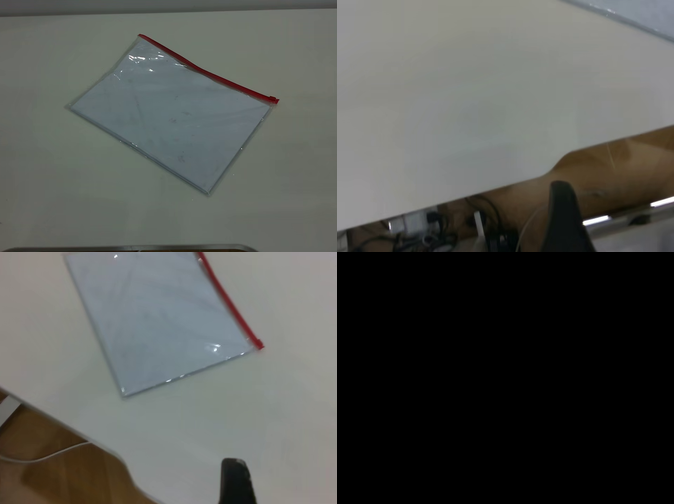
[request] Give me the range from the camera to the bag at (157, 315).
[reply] 24.3 inches
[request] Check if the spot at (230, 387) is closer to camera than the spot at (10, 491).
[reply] yes
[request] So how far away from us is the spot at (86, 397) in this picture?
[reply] 21.1 inches
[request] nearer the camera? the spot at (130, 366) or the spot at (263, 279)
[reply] the spot at (130, 366)
